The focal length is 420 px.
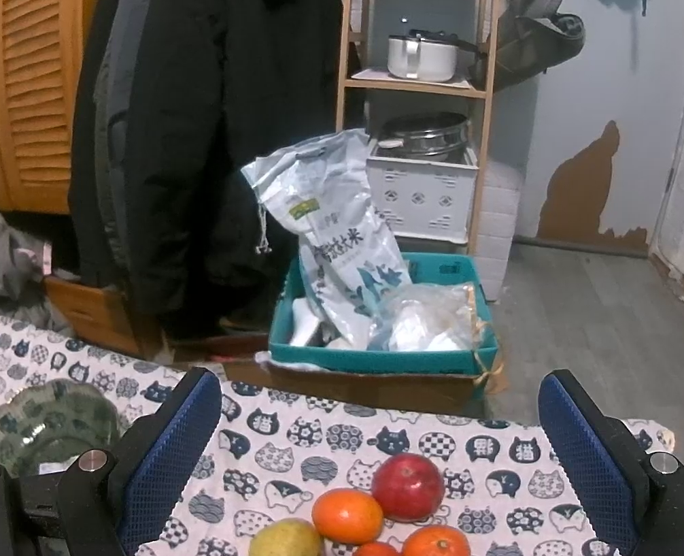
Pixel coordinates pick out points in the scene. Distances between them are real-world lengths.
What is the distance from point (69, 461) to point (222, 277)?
469 millimetres

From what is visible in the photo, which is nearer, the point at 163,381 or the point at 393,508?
the point at 393,508

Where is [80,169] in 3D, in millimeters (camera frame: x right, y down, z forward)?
(-515, -201, 685)

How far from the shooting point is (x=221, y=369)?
2.779 feet

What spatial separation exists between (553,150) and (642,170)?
16.92 inches

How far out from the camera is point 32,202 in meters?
0.85

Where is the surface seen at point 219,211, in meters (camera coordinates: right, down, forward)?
(-0.228, -0.120, 0.750)

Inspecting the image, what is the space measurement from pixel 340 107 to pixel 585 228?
4.336ft

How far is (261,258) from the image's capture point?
740 millimetres

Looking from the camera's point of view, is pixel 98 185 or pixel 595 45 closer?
pixel 98 185

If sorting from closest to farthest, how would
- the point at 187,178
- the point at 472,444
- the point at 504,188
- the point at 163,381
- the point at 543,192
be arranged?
1. the point at 472,444
2. the point at 163,381
3. the point at 187,178
4. the point at 504,188
5. the point at 543,192

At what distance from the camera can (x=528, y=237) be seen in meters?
1.65

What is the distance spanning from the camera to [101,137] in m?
0.63

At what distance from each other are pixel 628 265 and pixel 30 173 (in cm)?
214.4

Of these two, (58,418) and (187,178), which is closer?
(58,418)

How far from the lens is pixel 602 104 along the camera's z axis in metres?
1.29

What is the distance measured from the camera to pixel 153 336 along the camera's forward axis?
1050mm

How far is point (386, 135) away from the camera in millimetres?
898

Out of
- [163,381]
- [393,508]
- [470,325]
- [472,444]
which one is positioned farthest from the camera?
[470,325]

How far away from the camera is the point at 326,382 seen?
64.4cm

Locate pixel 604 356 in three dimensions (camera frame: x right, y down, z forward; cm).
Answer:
(77.7, 24.4, 106.6)

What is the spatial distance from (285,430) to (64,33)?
0.85 m

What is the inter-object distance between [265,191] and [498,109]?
712 mm
